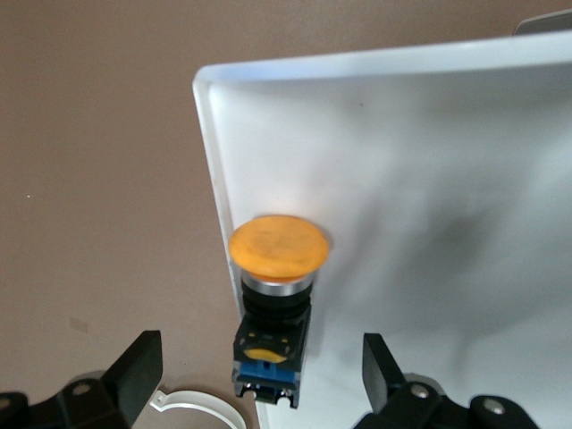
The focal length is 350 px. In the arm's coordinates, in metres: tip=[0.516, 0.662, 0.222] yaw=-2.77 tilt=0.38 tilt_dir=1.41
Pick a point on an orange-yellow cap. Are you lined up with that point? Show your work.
Orange-yellow cap: pixel (277, 248)
Spot straight below the gripper: (265, 341)
Error right in the image ~ 0.008 m
Error up in the image ~ 0.054 m
Image right, in the arm's axes = (cos(yaw), sin(yaw)) = (cos(-2.77), sin(-2.77)) = (-0.932, -0.363)
Image up, in the arm's axes = (-sin(yaw), cos(yaw)) = (0.363, -0.932)
Move = error right * image right + error up * image up = 0.008 * (-0.932, -0.363) + 0.054 * (0.363, -0.932) = (0.012, -0.053) m
Target = tip + move = (0.516, 0.662) + (0.012, -0.053) = (0.528, 0.609) m
Distance to move = sqrt(0.012**2 + (-0.053)**2) = 0.054 m
Lined up (within 0.02 m)? 0.054 >= 0.02, so no
